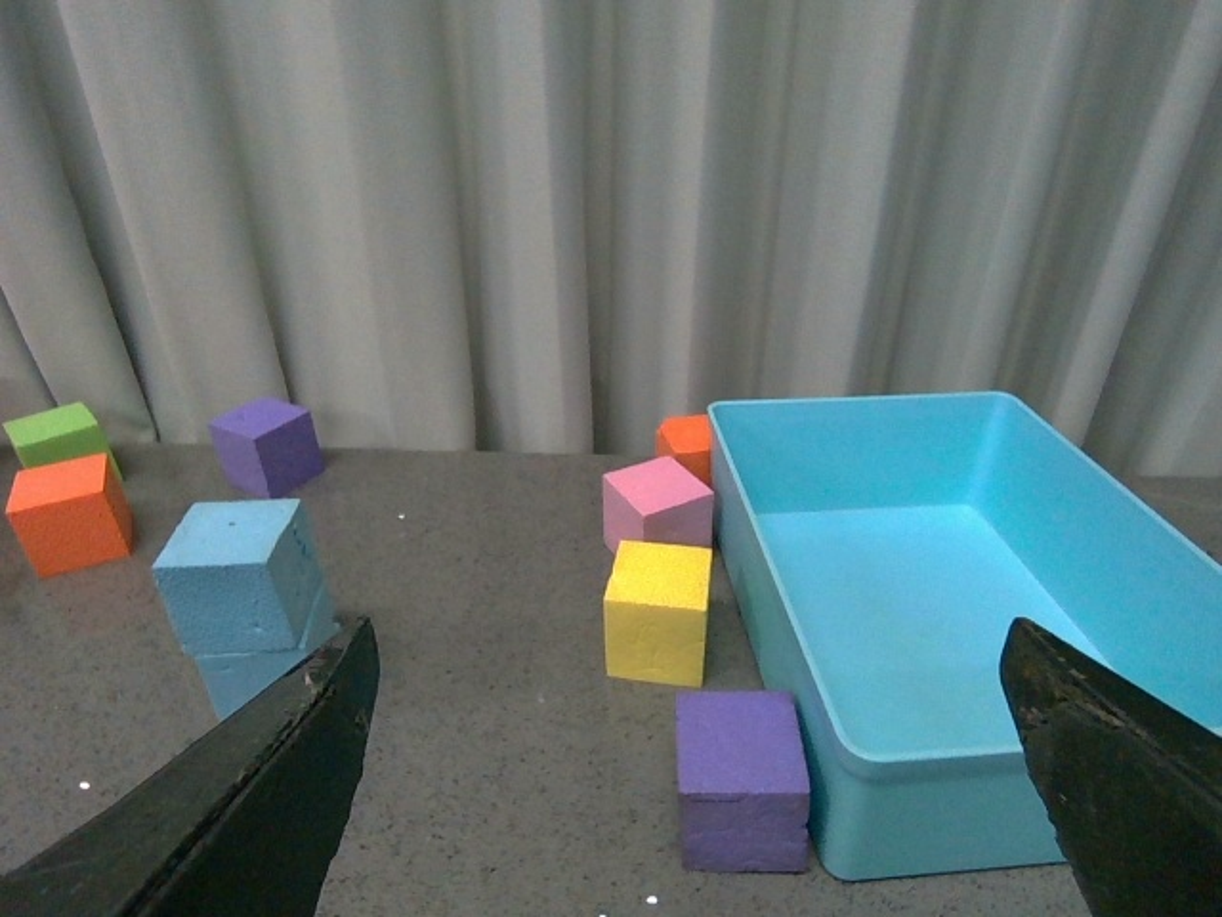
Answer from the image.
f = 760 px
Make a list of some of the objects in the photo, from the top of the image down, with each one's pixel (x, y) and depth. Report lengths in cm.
- gray curtain: [438, 224], 61.9 cm
- green cube: [71, 430], 62.6 cm
- orange cube: [688, 440], 60.7 cm
- purple cube: [270, 447], 62.9 cm
- pink cube: [659, 499], 52.4 cm
- orange cube: [71, 514], 54.2 cm
- light blue plastic bin: [881, 554], 56.7 cm
- blue cube: [231, 577], 37.1 cm
- yellow cube: [655, 598], 43.1 cm
- purple cube: [743, 778], 33.3 cm

